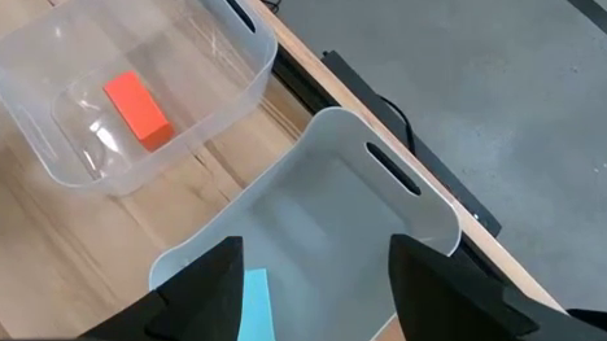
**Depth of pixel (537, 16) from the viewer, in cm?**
approx. 154.4 cm

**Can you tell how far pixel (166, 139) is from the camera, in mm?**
approx. 383 mm

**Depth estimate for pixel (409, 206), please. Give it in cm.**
approx. 35.5 cm

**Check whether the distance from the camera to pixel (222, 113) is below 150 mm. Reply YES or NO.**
NO

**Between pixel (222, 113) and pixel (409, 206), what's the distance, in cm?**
approx. 17.9 cm

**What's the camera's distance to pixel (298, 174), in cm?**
approx. 38.5 cm

